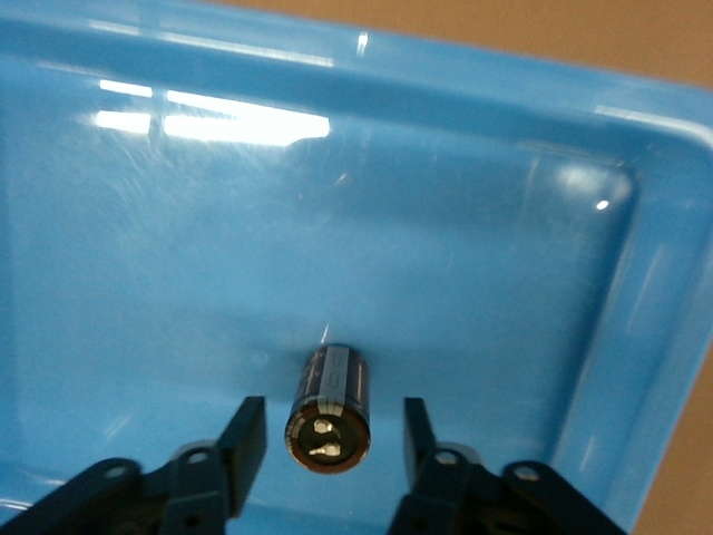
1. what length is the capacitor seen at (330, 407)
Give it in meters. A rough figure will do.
0.05 m.
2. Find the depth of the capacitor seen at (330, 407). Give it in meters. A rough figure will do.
0.15 m.
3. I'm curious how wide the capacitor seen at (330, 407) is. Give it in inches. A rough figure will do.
1 in.
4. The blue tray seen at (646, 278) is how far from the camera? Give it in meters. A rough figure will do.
0.17 m.
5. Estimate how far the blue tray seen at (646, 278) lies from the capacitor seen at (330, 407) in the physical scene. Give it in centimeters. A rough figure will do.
13 cm.
